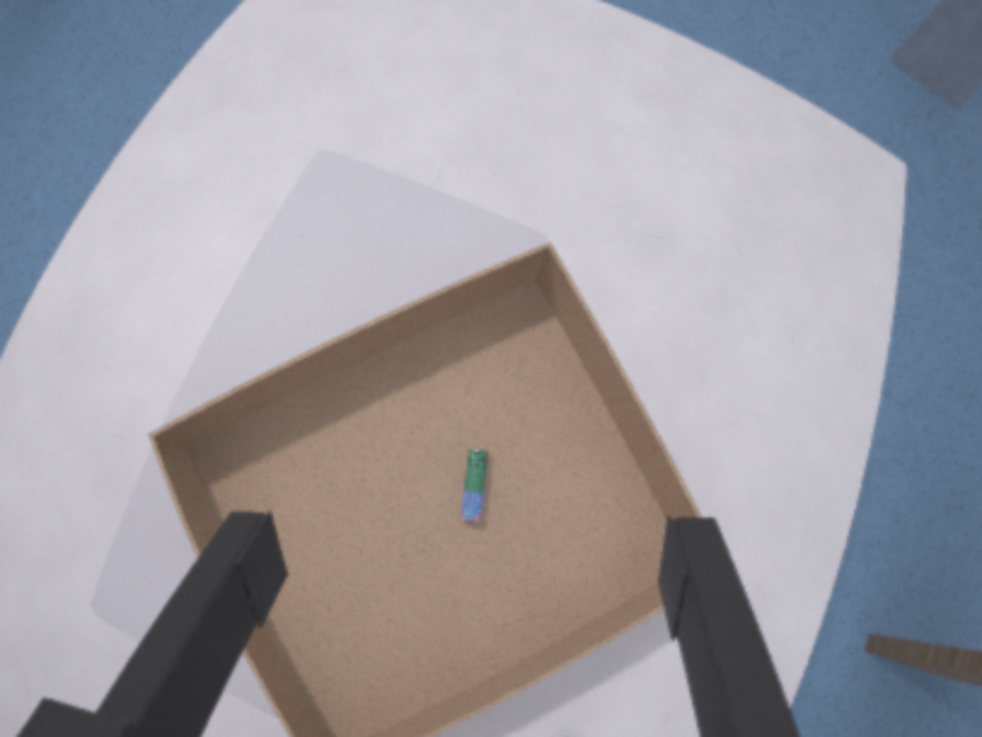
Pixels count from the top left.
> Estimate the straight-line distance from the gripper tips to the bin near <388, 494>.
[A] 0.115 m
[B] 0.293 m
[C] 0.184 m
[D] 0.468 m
[B]
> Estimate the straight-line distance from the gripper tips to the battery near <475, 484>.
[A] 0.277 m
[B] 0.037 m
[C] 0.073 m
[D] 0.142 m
[A]
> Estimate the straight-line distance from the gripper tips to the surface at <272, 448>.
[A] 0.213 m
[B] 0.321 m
[B]
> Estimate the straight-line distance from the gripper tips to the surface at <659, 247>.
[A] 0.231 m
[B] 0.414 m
[B]
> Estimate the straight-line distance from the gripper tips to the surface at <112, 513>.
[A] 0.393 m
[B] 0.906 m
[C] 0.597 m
[A]
